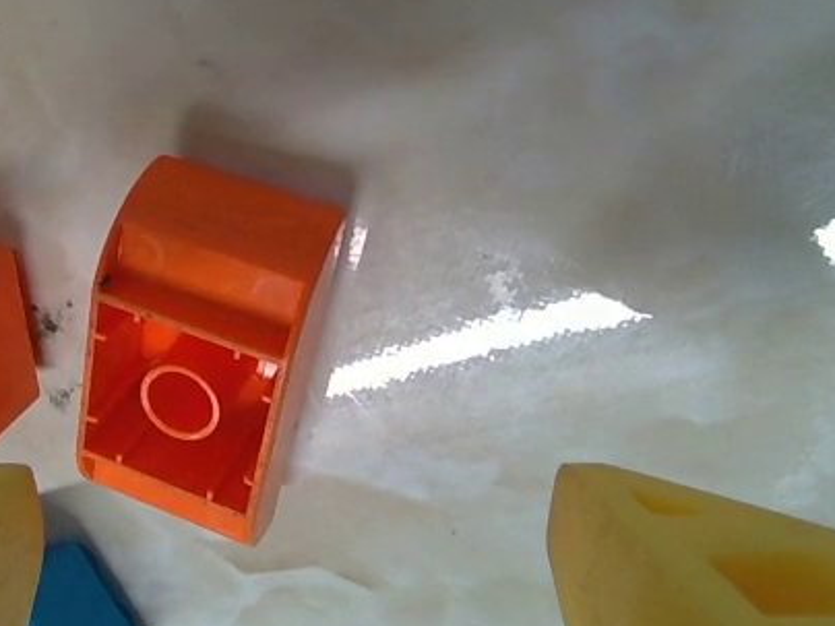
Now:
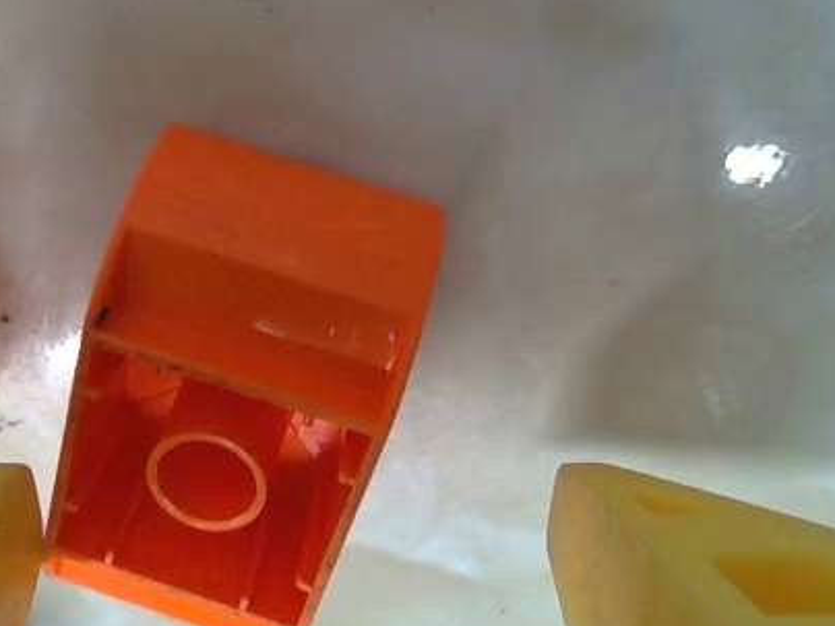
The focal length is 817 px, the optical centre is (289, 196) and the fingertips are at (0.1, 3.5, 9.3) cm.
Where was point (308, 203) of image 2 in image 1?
[247, 207]
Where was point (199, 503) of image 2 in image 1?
[176, 419]
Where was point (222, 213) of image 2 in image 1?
[186, 214]
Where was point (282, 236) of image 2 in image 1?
[223, 229]
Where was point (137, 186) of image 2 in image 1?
[129, 197]
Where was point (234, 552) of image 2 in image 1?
[202, 457]
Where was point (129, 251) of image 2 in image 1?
[121, 239]
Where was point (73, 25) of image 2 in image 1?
[96, 94]
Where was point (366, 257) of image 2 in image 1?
[280, 243]
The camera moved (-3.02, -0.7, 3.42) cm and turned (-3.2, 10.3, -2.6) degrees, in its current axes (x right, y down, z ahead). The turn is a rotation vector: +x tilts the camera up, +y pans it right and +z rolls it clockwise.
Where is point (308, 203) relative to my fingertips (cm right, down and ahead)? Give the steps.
Match in image 1: (247, 207)
Lens distortion: small
With the camera's turn undone = (247, 207) rotated by (3.2, -10.3, 2.6) degrees = (97, 156)
Disparity in x = 97 - 308 = -211 px
Pixels from centre = 97 - 289 = -192 px
Depth = (focal length * move right - pixels from centre * move ahead) / disparity = (817 * (-3.02) - (-192) * 3.42) / (-211) = (-2467.34 - (-656.64)) / (-211) = -1810.7 / (-211) = 8.6 cm
Right of the camera = (x - centre x) * depth / focal length = (308 - 289) * 8.6 / 817 = 0.2 cm
Down from the camera = (y - centre y) * depth / focal length = (203 - 196) * 8.6 / 817 = 0.1 cm
Offset = (right, down, depth) - fingertips = (0.2, 0.1, 8.6) - (0.1, 3.5, 9.3) = (0.1, -3.4, -0.7) cm
Is that point where the fingertips would close? no
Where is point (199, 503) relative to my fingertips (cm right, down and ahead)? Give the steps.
Match in image 1: (176, 419)
Lens distortion: small
With the camera's turn undone = (176, 419) rotated by (3.2, -10.3, 2.6) degrees = (14, 370)
Disparity in x = 14 - 199 = -185 px
Pixels from centre = 14 - 289 = -275 px
Depth = (focal length * move right - pixels from centre * move ahead) / disparity = (817 * (-3.02) - (-275) * 3.42) / (-185) = (-2467.34 - (-940.5)) / (-185) = -1526.84 / (-185) = 8.3 cm
Right of the camera = (x - centre x) * depth / focal length = (199 - 289) * 8.3 / 817 = -0.9 cm
Down from the camera = (y - centre y) * depth / focal length = (503 - 196) * 8.3 / 817 = 3.1 cm
Offset = (right, down, depth) - fingertips = (-0.9, 3.1, 8.3) - (0.1, 3.5, 9.3) = (-1.0, -0.4, -1.0) cm
Is that point where the fingertips would close? yes
